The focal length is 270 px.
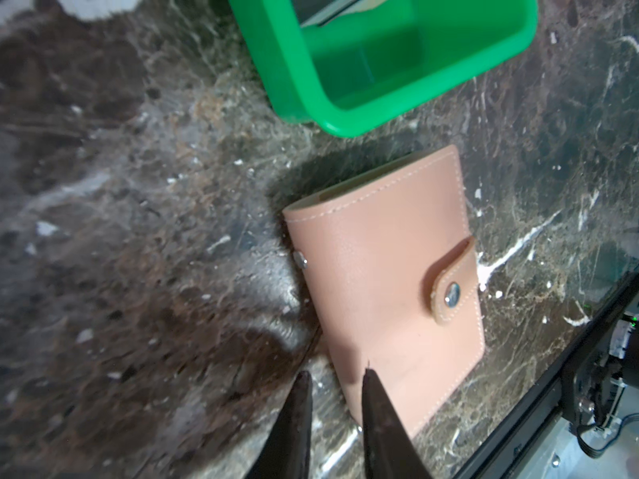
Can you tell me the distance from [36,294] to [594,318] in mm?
387

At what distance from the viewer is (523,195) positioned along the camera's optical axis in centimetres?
16.7

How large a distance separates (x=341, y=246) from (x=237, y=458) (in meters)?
0.08

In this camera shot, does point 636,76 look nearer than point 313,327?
No

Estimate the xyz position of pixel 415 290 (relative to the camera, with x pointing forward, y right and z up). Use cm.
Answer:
(10.6, 3.9, -1.9)

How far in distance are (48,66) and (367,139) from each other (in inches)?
3.74

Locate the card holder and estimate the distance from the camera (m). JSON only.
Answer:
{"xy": [382, 290], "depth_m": 0.098}

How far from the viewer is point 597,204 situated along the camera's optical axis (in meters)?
0.22

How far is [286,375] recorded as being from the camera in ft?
0.35

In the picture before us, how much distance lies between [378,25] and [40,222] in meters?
0.12

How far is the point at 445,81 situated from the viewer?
71 millimetres

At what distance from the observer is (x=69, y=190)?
0.07 m

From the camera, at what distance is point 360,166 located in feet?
0.36

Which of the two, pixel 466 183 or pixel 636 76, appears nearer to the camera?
pixel 466 183

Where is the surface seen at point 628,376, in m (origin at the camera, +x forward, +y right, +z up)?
(0.246, 0.298, -0.123)

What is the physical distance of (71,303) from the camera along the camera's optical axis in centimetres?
7.6

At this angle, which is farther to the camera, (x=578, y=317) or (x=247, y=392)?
(x=578, y=317)

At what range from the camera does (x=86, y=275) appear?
3.00 inches
